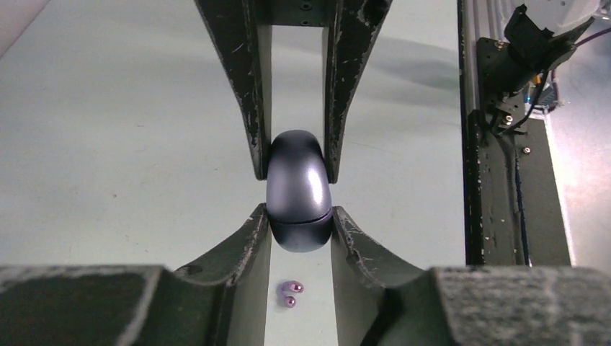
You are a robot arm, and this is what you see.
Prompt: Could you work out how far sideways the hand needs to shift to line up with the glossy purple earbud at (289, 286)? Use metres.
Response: Left by 0.019 m.

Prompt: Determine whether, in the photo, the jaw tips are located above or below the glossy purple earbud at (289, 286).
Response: Above.

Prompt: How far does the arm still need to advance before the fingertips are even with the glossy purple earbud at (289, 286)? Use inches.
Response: About 1.9 in.

